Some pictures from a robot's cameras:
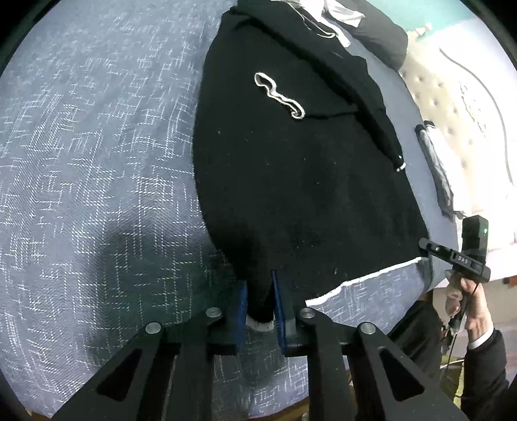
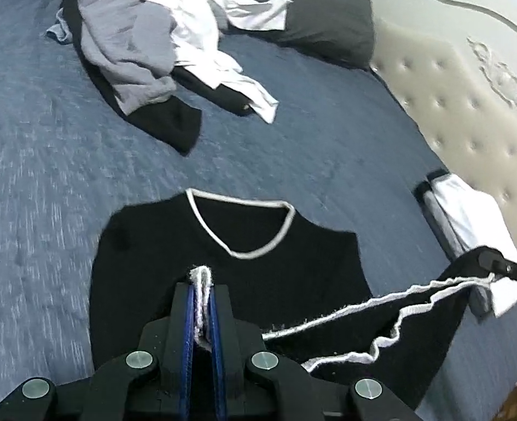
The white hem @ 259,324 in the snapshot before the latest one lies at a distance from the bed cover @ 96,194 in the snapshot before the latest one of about 12.3 cm.
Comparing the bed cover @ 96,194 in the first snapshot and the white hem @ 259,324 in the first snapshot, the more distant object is the white hem.
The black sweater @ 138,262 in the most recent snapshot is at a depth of 31.8 cm.
